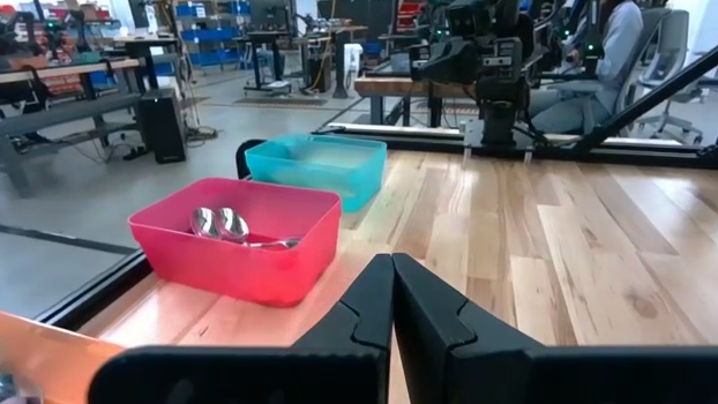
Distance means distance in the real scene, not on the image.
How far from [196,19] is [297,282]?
5.901 metres

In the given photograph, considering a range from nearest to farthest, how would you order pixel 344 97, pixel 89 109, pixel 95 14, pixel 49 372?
pixel 49 372 < pixel 89 109 < pixel 95 14 < pixel 344 97

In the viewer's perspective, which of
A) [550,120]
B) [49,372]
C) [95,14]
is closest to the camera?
[49,372]

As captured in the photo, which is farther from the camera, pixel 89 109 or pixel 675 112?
pixel 675 112

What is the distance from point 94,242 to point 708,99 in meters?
5.120

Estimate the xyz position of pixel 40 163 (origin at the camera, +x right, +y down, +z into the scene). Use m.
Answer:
(-2.859, -0.347, 3.341)

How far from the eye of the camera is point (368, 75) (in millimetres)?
1818

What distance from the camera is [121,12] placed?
414.6 cm

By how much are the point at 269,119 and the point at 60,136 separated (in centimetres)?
208.2

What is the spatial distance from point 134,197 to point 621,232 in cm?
291.6

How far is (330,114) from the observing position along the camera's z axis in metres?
4.710

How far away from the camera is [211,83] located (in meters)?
5.824

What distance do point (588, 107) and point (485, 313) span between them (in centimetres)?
208.0

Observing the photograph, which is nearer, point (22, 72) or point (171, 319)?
point (171, 319)

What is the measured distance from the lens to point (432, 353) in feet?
0.223

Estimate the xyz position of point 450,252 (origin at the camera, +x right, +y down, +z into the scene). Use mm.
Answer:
(102, 56, 418)

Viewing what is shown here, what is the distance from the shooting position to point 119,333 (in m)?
0.314

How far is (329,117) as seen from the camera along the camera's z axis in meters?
4.585

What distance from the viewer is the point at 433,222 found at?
0.481m

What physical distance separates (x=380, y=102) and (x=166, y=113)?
2.307 meters

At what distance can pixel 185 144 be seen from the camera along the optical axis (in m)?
3.480

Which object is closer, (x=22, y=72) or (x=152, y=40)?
(x=22, y=72)

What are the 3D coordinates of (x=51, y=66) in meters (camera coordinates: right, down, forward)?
(-2.308, -1.017, 2.799)
